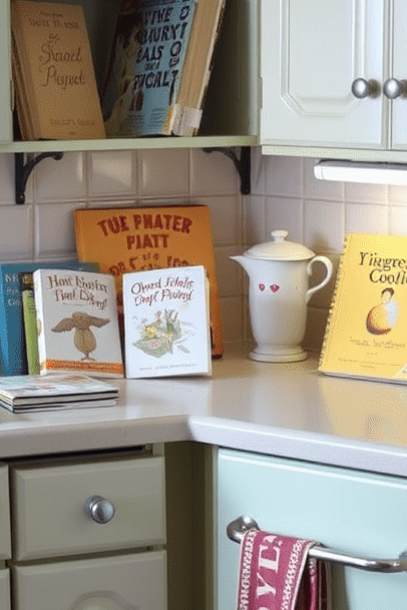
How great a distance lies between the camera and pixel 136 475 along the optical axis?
8.39ft

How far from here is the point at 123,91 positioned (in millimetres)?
3080

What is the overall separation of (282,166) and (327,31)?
520 mm

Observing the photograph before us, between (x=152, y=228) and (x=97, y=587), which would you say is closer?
(x=97, y=587)

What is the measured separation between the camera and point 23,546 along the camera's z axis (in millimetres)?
2481

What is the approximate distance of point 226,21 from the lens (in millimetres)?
3041

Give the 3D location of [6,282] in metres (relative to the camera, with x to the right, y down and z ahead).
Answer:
(-0.36, -0.04, 2.95)

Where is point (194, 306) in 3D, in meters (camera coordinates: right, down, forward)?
(-0.02, 0.00, 2.88)

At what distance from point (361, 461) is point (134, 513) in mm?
398

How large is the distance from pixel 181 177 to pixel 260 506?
3.01ft

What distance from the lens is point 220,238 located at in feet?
10.8

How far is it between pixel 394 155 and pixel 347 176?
17 centimetres

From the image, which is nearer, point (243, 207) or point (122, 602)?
point (122, 602)

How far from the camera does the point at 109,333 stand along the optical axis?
2.91 metres

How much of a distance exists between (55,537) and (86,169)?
88cm

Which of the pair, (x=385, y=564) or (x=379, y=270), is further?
(x=379, y=270)

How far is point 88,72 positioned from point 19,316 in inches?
18.5

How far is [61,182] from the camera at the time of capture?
3.10 metres

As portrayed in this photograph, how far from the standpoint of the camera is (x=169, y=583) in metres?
2.68

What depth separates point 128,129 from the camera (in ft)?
10.0

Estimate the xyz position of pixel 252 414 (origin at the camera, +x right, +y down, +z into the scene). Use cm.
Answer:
(8, 17, 259)
